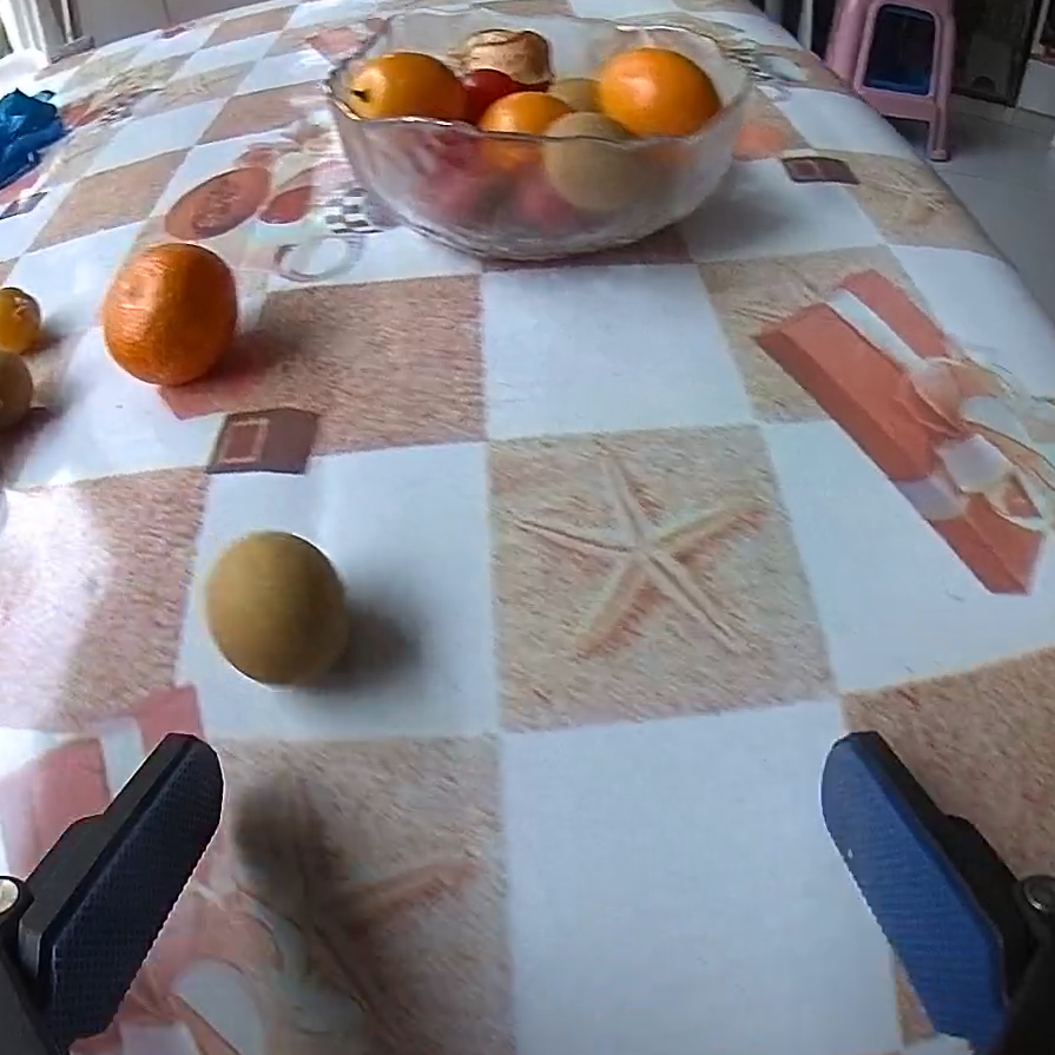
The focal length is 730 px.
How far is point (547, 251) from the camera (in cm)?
18.6
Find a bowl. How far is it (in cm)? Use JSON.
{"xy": [539, 215], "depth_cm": 17.2}
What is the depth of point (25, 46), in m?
1.078
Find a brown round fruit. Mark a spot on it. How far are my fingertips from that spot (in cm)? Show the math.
Where the fingertips would meet: pixel (525, 736), depth ≈ 12.9 cm
Brown round fruit: pixel (276, 606), depth ≈ 11.3 cm
Ahead = object depth − fingertip depth = 11.3 − 12.9 = -1.6 cm
Right of the fingertips ≈ -4.1 cm
Down from the fingertips ≈ -2.5 cm
Distance = √(ahead² + right² + down²) = √((-1.6)² + (-4.1)² + (-2.5)²) = 5.1 cm
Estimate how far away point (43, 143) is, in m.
0.308
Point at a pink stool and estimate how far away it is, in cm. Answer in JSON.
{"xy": [892, 44], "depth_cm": 116.4}
